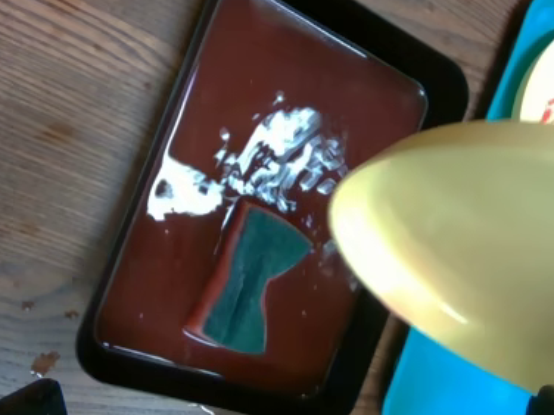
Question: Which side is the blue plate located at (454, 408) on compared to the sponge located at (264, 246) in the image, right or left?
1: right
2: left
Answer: 1

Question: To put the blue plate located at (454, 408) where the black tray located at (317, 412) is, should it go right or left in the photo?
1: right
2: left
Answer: 2

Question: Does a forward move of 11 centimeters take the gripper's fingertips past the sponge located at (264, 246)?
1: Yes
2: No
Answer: 2

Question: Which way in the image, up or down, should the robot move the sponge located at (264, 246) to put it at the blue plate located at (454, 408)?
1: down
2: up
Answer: 1

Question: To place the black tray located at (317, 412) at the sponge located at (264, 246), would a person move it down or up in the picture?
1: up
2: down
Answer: 1

